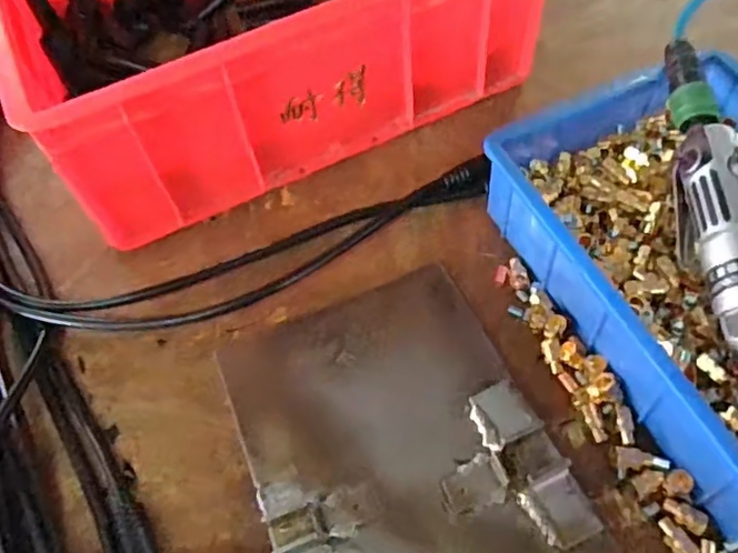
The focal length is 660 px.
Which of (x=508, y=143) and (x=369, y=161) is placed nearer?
(x=508, y=143)

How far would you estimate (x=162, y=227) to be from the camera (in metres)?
0.51

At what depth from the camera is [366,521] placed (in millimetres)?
385

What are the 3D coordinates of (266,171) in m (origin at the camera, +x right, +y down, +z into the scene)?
(-0.081, -0.083, 0.517)

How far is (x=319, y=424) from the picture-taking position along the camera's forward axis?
0.42 m

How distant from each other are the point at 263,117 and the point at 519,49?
0.23 metres

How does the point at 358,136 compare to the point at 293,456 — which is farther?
the point at 358,136

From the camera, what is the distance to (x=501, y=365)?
1.401ft

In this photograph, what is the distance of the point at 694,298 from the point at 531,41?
0.857ft

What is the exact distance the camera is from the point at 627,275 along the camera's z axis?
0.42m

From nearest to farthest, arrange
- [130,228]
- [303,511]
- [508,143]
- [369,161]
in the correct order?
[303,511] → [508,143] → [130,228] → [369,161]

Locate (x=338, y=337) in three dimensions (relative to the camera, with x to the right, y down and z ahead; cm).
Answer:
(-2.1, 4.1, 45.5)

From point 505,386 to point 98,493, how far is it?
265 millimetres

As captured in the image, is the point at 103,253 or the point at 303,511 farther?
the point at 103,253

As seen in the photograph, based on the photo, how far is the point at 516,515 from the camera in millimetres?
380

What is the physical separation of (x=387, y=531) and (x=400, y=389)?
0.09 meters

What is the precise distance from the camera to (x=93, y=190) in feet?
1.48

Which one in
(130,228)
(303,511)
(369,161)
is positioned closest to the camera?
(303,511)

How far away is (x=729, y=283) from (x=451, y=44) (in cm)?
27.3

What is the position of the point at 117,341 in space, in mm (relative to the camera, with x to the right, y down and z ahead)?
(-180, 46, 476)

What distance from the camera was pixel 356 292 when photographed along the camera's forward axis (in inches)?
18.87

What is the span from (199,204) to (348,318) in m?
0.15

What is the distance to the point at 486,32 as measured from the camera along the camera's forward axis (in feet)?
1.69
